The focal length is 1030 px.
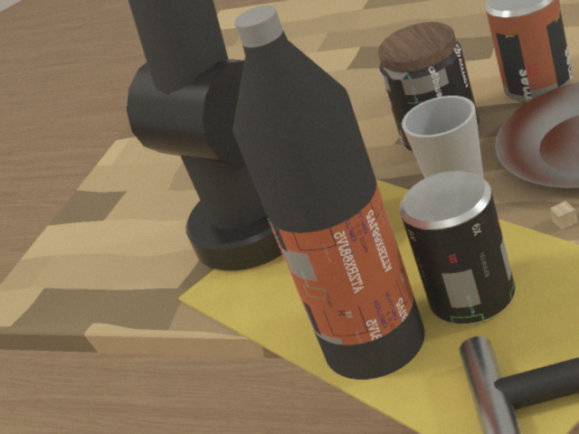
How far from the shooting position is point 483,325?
0.843 m

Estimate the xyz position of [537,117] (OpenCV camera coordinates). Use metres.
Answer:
(0.254, -0.101, 1.050)

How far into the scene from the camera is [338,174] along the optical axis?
0.730m

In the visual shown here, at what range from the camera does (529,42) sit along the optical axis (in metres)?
1.051

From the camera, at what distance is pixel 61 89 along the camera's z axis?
317.0 centimetres

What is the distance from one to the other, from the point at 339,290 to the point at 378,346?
0.218 ft

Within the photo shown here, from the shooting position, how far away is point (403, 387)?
81.6 cm

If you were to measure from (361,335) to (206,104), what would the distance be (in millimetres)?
254

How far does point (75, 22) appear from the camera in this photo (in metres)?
3.623

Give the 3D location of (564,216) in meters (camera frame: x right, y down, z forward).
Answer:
(0.243, 0.000, 0.906)

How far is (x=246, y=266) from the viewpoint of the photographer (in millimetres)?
1005

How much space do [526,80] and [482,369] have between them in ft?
1.368

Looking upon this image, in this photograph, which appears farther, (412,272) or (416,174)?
(416,174)

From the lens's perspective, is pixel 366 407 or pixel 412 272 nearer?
pixel 412 272

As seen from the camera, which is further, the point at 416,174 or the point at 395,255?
the point at 416,174

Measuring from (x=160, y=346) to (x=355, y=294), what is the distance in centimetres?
27.4

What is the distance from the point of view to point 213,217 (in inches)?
40.02

